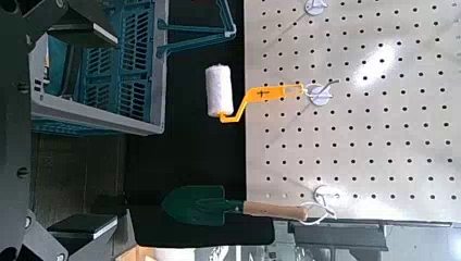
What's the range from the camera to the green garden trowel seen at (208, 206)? ~352 mm.
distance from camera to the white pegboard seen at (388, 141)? ~394 mm.
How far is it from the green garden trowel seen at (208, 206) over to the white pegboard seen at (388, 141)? ~317 mm.
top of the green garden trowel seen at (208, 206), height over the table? ~111 mm.
